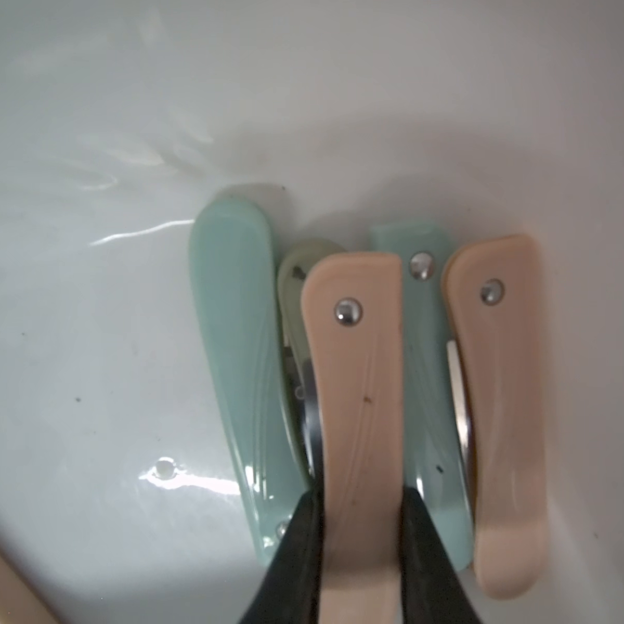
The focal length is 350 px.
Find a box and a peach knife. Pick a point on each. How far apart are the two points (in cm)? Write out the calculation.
Box: at (35, 134), depth ≈ 8.8 cm
Peach knife: at (354, 377), depth ≈ 7.9 cm
Gap in the image plane ≈ 9.8 cm
Depth gap = 8.8 − 7.9 = 0.9 cm
Distance = √(gap in the image plane² + depth gap²) = √(9.8² + 0.9²) = 9.8 cm
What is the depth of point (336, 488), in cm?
8.2
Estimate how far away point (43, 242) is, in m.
0.092
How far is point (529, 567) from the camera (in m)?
0.099
